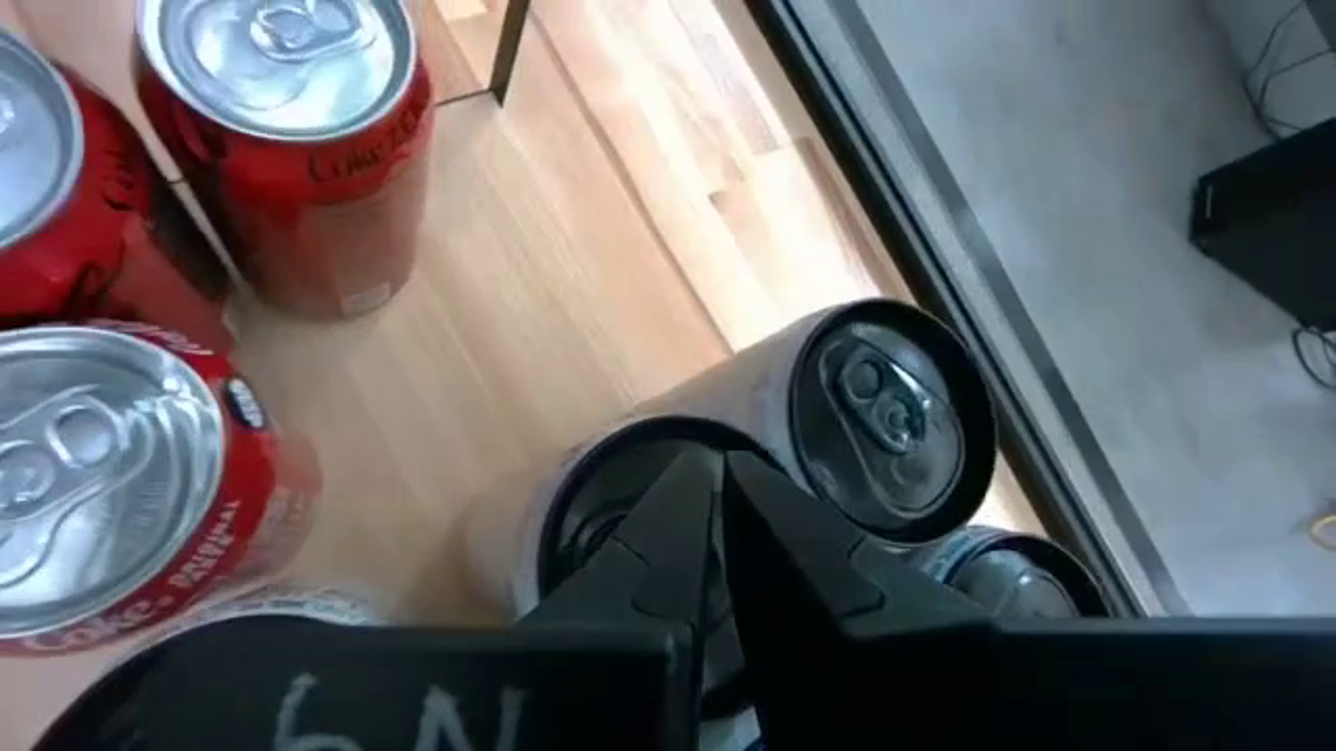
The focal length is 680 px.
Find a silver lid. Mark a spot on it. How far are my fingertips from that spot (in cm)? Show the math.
Where the fingertips would meet: pixel (726, 489), depth ≈ 10.9 cm
Silver lid: pixel (109, 407), depth ≈ 12.0 cm
Forward = object depth - fingertip depth = 12.0 - 10.9 = 1.1 cm
Right of the fingertips ≈ -10.9 cm
Down from the fingertips ≈ -1.2 cm
Distance = √(forward² + right² + down²) = √(1.1² + (-10.9)² + (-1.2)²) = 11.0 cm
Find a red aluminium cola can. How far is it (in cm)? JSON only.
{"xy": [105, 247], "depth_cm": 13.7}
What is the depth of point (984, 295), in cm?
165.9
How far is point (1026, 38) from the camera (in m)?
1.948
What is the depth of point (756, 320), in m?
0.373
